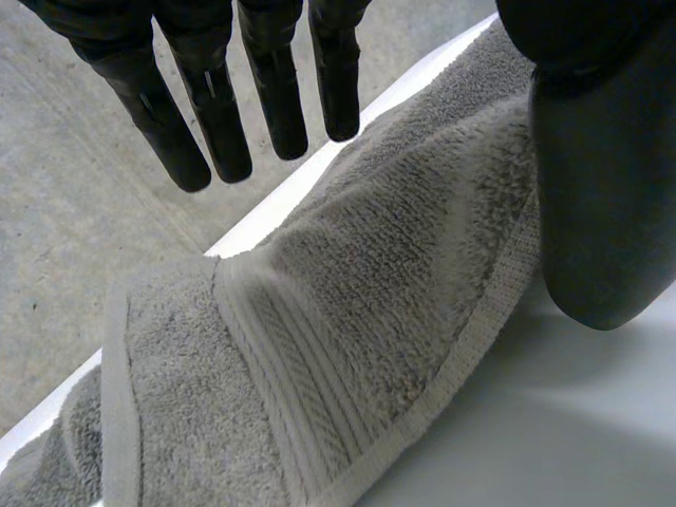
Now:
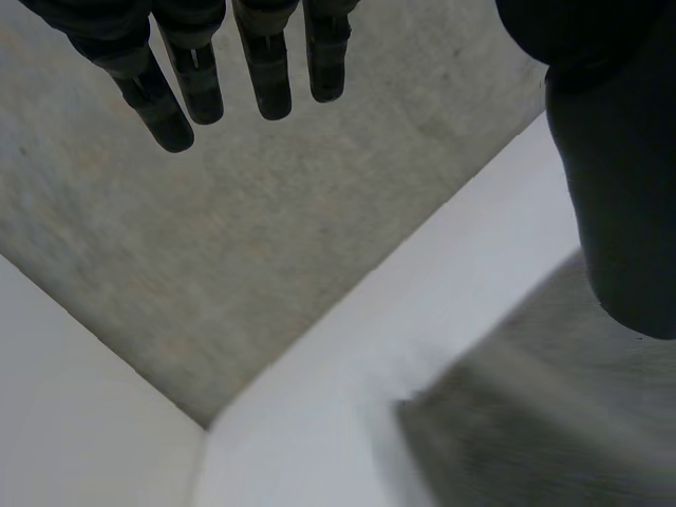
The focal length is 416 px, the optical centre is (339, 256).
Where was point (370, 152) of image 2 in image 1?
[94, 216]
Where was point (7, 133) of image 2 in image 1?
out of view
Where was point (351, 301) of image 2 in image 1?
[63, 387]
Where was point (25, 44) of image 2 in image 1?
out of view
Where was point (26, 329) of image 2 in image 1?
out of view
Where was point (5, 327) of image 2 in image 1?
out of view
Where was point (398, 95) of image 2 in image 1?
[128, 158]
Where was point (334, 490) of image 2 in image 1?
out of view
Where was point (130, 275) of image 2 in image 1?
out of view
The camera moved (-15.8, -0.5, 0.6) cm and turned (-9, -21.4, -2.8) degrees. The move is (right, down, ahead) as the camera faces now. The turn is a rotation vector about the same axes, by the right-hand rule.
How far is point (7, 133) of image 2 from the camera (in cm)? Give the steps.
Match in image 1: out of view, so can't triangulate
Depth ≈ 56.3 cm
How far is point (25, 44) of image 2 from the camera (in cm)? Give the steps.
Match in image 1: out of view, so can't triangulate
Depth ≈ 55.2 cm
